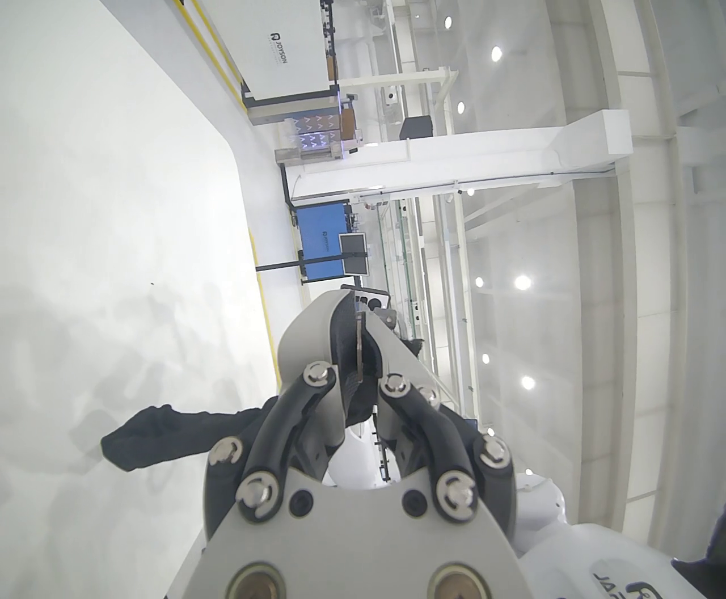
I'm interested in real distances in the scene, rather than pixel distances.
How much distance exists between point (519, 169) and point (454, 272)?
199.1 centimetres

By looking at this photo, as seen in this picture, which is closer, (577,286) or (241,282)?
(241,282)

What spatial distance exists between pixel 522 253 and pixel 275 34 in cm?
421.6

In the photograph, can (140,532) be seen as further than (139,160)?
No

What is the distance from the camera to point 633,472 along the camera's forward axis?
3535 mm

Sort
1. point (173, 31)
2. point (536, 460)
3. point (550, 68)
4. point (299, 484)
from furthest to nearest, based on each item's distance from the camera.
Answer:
point (536, 460)
point (550, 68)
point (173, 31)
point (299, 484)

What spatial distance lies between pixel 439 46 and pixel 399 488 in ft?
20.924

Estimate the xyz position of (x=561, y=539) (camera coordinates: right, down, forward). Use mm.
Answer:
(271, 304, 328)

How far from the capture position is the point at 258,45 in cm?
229.5

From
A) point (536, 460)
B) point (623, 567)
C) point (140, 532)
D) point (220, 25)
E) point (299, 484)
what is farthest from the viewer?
point (536, 460)

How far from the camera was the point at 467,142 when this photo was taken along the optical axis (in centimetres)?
380.7

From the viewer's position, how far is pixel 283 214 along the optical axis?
410.3 cm

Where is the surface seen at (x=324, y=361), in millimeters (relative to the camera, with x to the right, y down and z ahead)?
(-13, 19, 103)

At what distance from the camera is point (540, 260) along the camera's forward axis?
406.0cm

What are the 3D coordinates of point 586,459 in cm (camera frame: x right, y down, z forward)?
(343.8, 224.1, 382.4)

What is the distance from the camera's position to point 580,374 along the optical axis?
3.719m

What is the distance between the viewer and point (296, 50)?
2371mm

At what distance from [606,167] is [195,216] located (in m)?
5.285

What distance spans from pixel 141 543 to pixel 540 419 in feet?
17.870

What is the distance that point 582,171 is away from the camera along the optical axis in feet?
12.135

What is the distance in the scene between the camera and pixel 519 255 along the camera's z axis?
14.186ft

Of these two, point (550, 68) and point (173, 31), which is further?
point (550, 68)

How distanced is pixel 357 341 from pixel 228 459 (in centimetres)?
6.9
